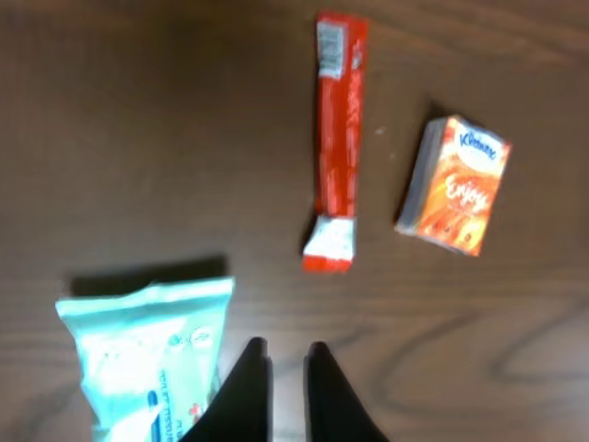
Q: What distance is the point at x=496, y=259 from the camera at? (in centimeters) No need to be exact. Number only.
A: 28
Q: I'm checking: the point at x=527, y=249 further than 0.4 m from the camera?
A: No
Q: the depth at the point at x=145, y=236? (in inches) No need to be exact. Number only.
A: 9
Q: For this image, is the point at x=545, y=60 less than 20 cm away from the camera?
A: No
